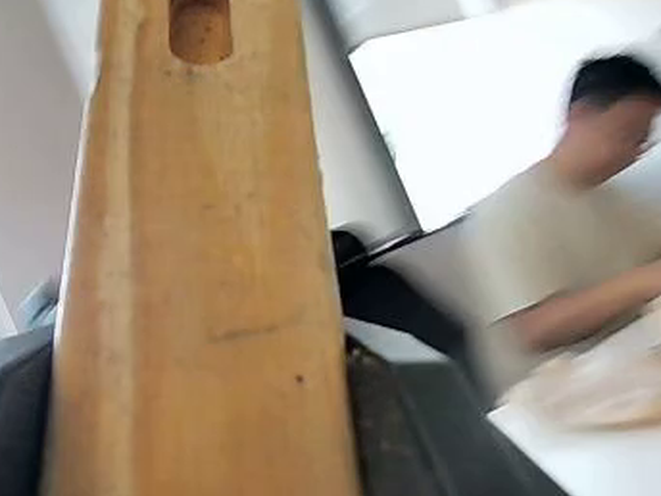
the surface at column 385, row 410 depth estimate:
7 cm
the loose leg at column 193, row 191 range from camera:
8 cm
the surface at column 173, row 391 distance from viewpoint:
7 cm
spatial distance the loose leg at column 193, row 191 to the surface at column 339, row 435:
4 cm
